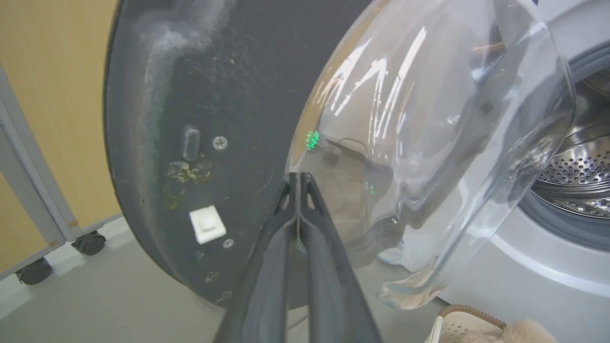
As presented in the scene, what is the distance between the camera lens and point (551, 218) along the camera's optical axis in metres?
0.380

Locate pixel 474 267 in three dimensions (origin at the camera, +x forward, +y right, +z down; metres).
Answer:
(0.474, 0.367, 0.217)

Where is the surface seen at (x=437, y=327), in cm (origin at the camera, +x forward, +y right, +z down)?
(38.5, 23.6, 27.9)

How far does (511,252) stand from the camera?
42.6 centimetres

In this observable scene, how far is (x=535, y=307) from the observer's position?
424mm

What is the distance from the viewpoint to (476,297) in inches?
19.52

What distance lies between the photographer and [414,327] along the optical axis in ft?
1.717

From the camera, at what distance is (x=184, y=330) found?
0.493 metres

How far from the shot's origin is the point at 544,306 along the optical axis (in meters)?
0.413

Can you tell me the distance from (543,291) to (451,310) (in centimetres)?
17.8

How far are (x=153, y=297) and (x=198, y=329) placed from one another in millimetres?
151

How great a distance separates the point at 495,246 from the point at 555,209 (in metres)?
0.119

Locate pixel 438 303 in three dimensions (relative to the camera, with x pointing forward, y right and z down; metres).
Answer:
(0.562, 0.344, 0.345)

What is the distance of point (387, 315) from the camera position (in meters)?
0.549

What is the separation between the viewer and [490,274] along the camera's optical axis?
459 millimetres
